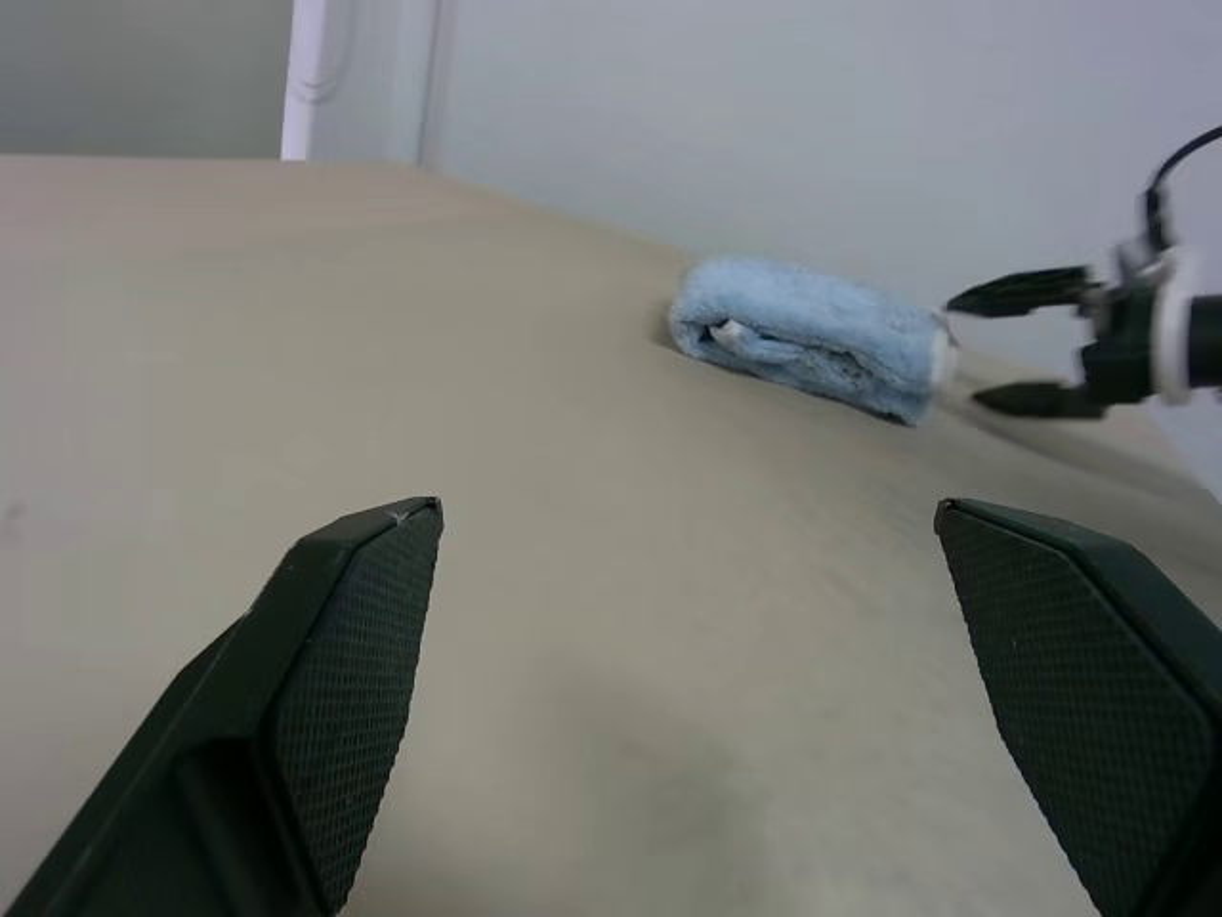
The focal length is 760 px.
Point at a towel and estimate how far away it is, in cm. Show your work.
Location: (812, 333)
Edges: (679, 290), (947, 374)
Apparent size = √((947 − 679)² + (374 − 290)²) = 281 px
Real size ≈ 15.1 cm
Distance from the camera = focal length × real size / apparent size = 760 × 15.1 / 281 = 40.8 cm
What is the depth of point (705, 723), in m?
0.172
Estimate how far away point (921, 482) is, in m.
0.335
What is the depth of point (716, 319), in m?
0.419
